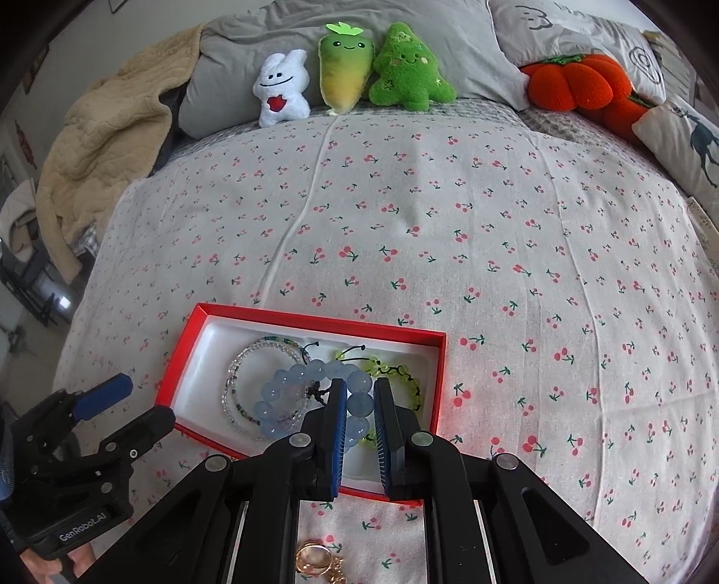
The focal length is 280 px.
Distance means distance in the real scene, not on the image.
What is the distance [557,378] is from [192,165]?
0.578m

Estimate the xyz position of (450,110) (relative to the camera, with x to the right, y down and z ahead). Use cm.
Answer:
(16.9, -38.8, 39.7)

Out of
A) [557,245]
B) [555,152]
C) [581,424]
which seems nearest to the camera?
[581,424]

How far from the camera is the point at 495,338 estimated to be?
0.629 ft

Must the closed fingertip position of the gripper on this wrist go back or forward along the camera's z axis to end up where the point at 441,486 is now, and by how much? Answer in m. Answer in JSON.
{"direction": "back", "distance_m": 0.074}

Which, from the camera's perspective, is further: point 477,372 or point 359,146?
point 359,146

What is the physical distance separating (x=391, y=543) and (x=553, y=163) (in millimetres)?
441

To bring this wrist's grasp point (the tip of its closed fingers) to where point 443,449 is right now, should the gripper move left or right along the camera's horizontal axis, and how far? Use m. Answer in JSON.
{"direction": "right", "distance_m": 0.022}

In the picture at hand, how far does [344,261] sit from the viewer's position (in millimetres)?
240

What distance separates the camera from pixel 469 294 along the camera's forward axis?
20.6 centimetres

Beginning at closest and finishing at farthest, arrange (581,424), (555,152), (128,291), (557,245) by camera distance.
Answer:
(581,424) < (557,245) < (555,152) < (128,291)

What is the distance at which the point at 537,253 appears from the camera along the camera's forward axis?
0.226 m

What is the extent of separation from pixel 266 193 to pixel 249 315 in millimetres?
216

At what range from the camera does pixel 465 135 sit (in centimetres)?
28.4

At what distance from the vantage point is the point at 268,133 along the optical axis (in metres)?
0.356

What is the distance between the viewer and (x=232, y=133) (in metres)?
0.504

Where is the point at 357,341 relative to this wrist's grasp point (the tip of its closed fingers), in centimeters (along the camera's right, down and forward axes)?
(-0.3, -2.1, 3.7)

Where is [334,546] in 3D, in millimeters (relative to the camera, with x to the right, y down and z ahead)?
(-18, 151, 134)

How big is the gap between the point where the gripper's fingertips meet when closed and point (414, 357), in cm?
4.2

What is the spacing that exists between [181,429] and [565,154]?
1.729 feet

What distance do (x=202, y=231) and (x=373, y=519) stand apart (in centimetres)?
36.7

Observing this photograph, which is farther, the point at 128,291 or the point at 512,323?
the point at 128,291

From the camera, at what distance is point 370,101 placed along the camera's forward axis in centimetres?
43.9

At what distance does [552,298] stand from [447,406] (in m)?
0.131

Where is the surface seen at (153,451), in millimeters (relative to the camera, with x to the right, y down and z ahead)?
(-188, 123, 175)

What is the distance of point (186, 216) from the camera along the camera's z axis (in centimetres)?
34.6

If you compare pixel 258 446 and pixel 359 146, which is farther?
pixel 359 146
